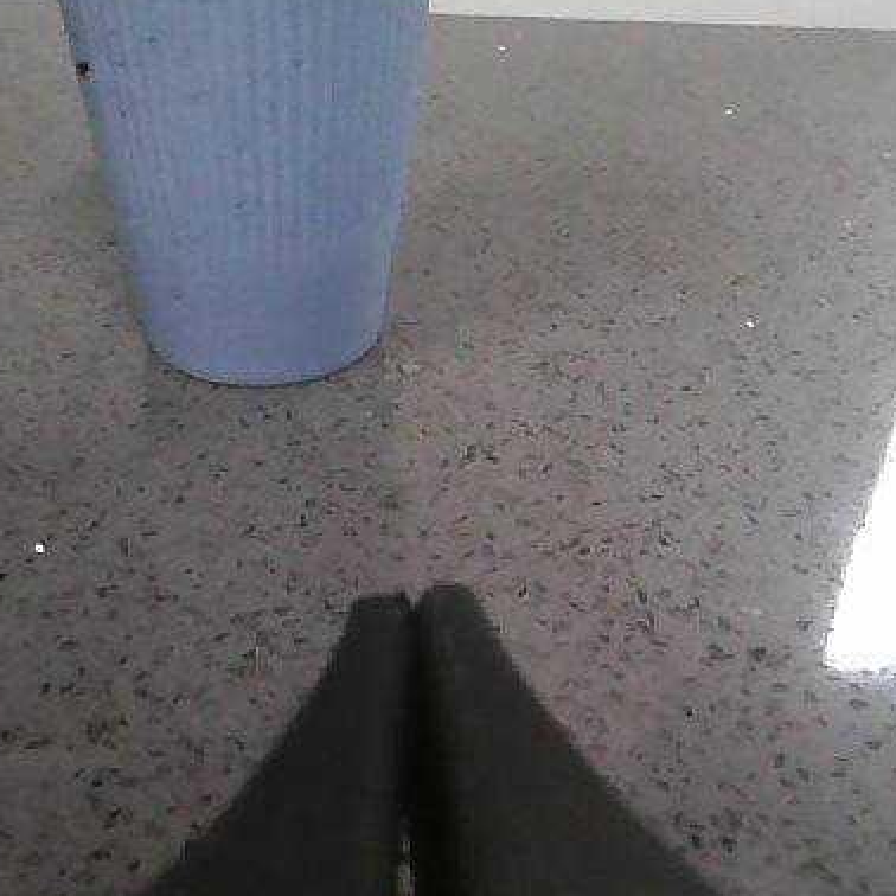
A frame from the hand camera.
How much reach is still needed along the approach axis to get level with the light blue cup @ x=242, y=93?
0.117 m forward.
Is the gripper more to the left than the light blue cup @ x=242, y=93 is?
no
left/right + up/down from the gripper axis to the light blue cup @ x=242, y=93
0.032 m left, then 0.042 m up.
